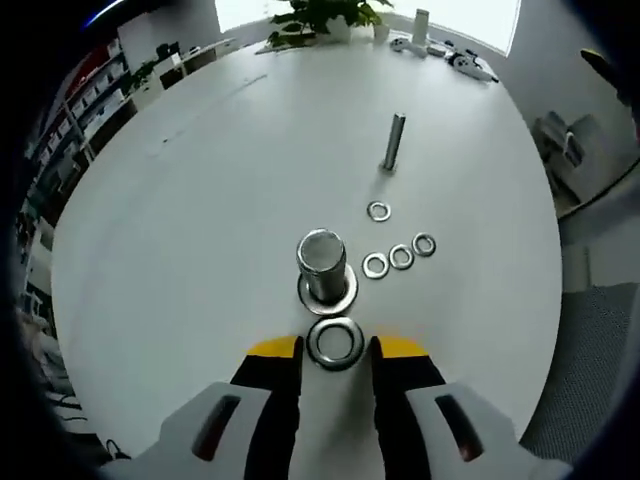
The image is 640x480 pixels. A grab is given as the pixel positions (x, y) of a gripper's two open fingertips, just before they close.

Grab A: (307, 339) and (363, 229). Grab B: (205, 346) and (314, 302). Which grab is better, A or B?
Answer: A

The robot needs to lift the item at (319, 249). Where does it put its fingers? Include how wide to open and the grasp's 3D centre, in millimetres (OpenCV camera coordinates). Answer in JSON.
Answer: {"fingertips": [[268, 296], [380, 256]], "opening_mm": 61, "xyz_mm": [-4, 16, 105]}

